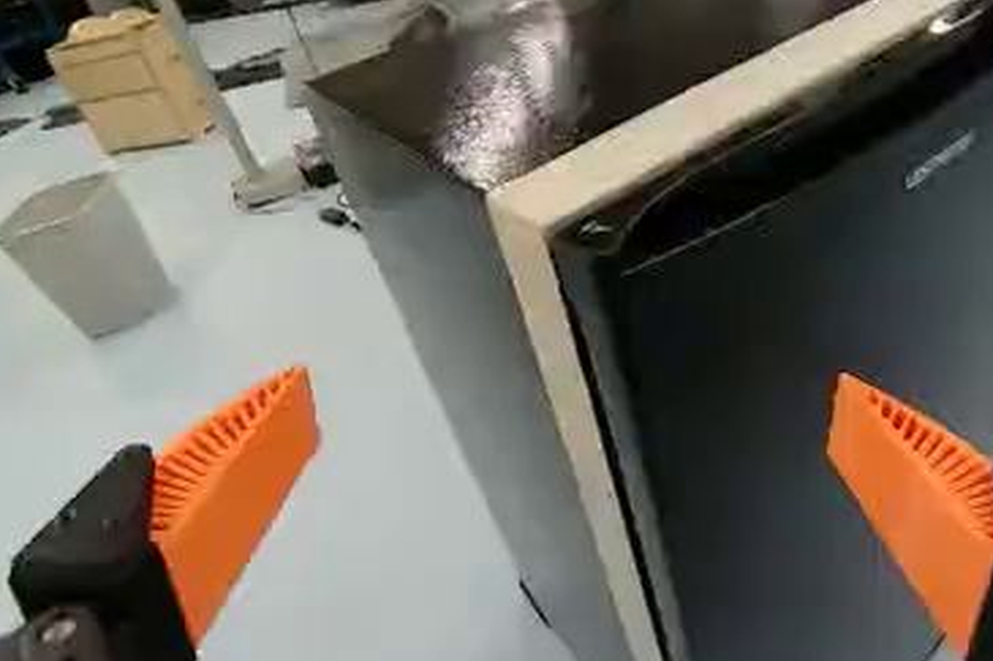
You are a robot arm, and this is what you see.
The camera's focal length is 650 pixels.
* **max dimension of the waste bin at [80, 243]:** 0.42 metres
